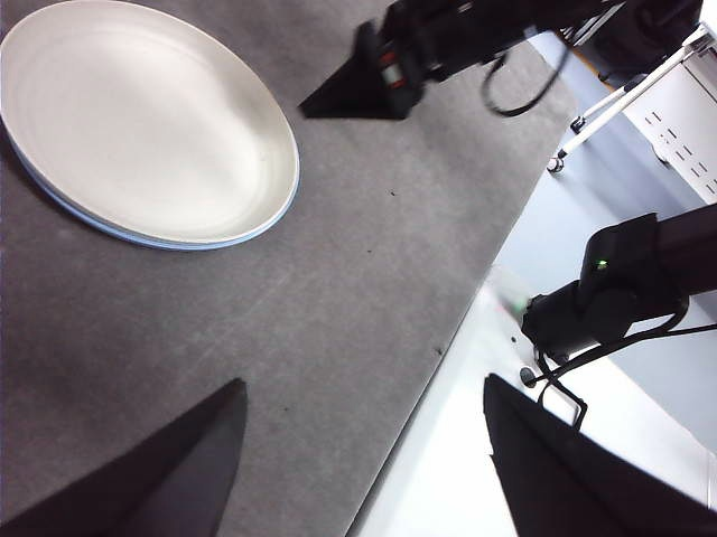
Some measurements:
### In the image, to point at the plates at 147,123, up or down for the end effector?
1. up
2. down
1

### Forward distance along the gripper's axis, fingertips to the plates at 147,123?
1. 0.14m
2. 0.28m
2

### Looking at the image, how far left or right of the fingertips is the plates at 147,123?
1. 0.16m left
2. 0.16m right
1

